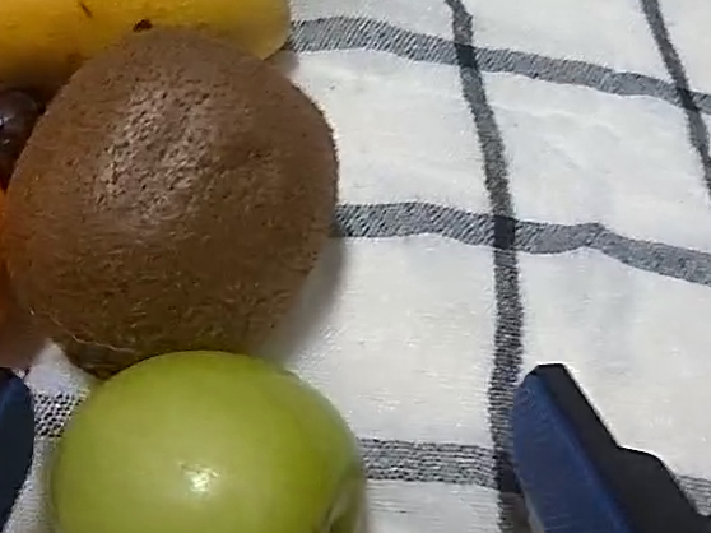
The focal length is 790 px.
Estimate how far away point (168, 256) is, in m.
0.122
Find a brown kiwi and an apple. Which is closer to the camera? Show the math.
Brown kiwi: at (170, 204), depth ~ 12.2 cm
Apple: at (205, 492), depth ~ 9.6 cm
Depths: 9.6 < 12.2
Answer: apple
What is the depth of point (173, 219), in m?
0.122
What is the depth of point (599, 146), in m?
0.180
